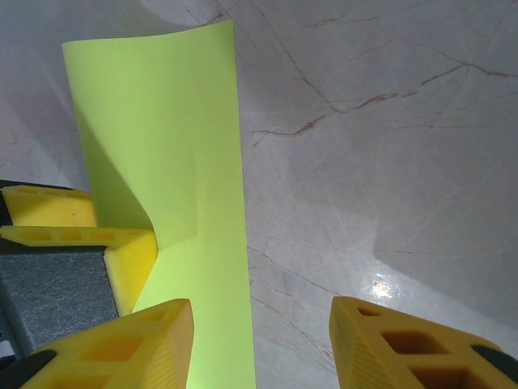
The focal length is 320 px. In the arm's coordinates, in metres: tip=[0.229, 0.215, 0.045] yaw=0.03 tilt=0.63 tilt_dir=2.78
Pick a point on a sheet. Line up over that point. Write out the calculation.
Sheet: at (178, 121)
Where the gripper would land: (313, 268)
Error right in the image ≈ -0.064 m
Error up in the image ≈ 0.056 m
Image right, in the arm's axes = (cos(yaw), sin(yaw)) = (cos(0.03), sin(0.03)) = (1.000, 0.030)
Image up, in the arm's axes = (-sin(yaw), cos(yaw)) = (-0.030, 1.000)
Move = error right × image right + error up × image up = -0.064 × (1.000, 0.030) + 0.056 × (-0.030, 1.000) = (-0.066, 0.054) m
Goal = tip + move = (0.229, 0.215) + (-0.066, 0.054) = (0.163, 0.269) m
Length of the move = √((-0.066)² + 0.054²) = 0.085 m
Already lined up (within 0.02 m)? 0.085 ≥ 0.02, so no
